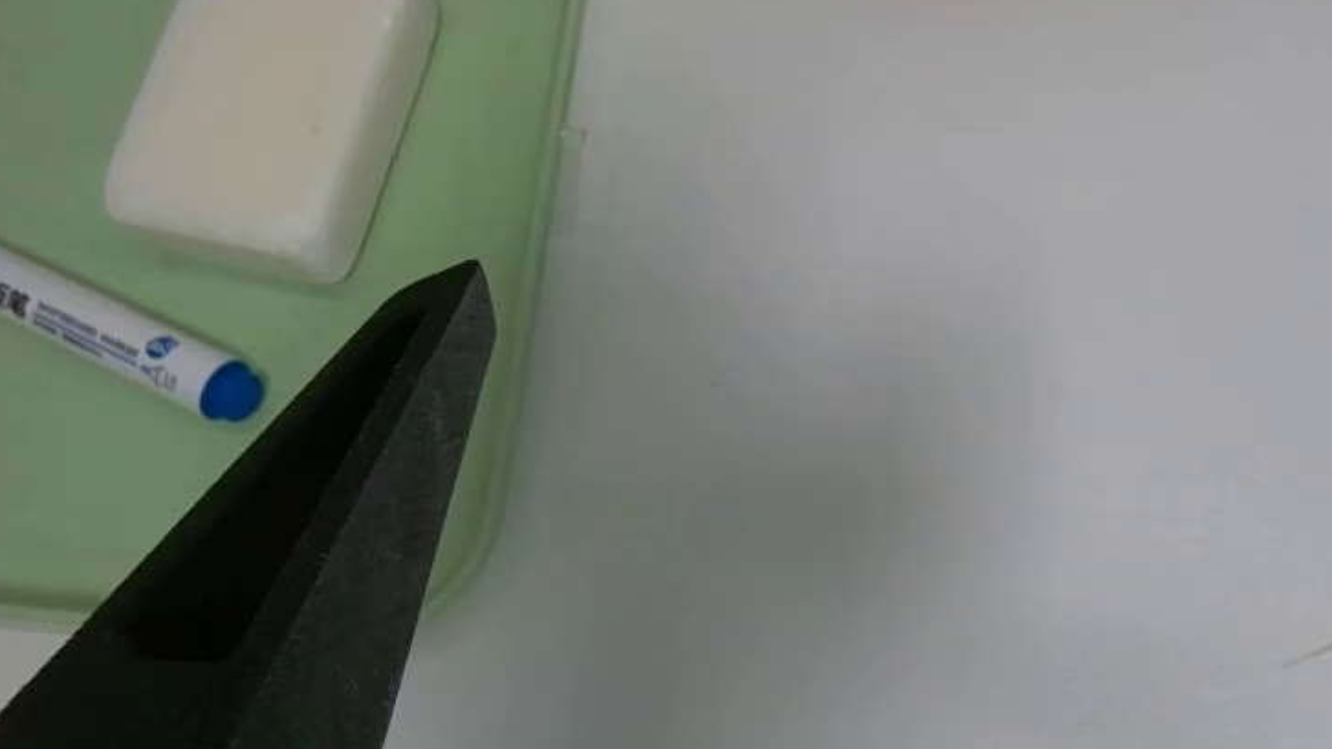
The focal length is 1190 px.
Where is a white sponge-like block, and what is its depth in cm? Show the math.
Location: (253, 152)
Endpoints: (155, 55), (397, 141)
Span in the image = sqrt((397 - 155)^2 + (141 - 55)^2) = 257 px
Actual span ≈ 6.3 cm
Distance = focal length * actual span / span in the image = 1190 * 6.3 / 257 = 29.2 cm
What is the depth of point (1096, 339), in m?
0.300
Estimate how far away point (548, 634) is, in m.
0.283
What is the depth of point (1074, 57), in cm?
32.3
